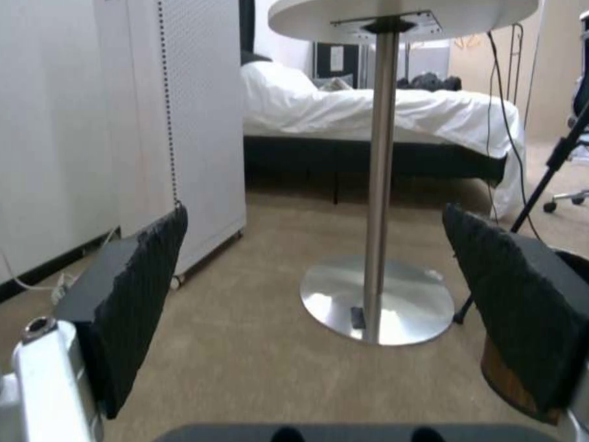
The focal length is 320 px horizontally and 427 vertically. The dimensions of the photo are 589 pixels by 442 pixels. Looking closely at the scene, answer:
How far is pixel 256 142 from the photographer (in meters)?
2.23

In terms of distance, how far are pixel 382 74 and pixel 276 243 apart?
82.8cm

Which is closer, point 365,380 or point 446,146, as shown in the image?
point 365,380

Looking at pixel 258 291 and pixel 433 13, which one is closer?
pixel 433 13

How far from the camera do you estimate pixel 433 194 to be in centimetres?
228.4

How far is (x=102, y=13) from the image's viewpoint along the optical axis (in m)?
1.03

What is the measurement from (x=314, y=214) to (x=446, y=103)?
2.978 feet

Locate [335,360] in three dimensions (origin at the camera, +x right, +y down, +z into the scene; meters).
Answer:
(0.115, 0.297, 0.896)

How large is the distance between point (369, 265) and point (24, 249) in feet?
4.24

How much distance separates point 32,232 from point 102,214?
31.7 cm

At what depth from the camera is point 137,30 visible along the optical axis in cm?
99.9

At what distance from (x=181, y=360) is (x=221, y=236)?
1.900 feet

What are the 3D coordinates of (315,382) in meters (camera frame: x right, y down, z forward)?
(0.054, 0.318, 0.832)

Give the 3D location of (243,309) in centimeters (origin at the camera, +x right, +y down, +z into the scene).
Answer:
(-18.1, 23.2, 110.5)

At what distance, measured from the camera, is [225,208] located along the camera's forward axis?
1428 millimetres

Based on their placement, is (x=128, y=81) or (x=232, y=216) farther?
(x=232, y=216)

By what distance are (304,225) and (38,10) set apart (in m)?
1.35

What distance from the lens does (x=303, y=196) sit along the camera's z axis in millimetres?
2273

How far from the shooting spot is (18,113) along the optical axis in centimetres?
112.0

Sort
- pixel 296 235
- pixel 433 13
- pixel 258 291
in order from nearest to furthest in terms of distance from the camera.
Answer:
pixel 433 13, pixel 258 291, pixel 296 235

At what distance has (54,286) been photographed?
120.8 centimetres

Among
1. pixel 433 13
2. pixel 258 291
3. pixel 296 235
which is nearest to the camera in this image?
pixel 433 13

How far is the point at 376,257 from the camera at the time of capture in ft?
3.65
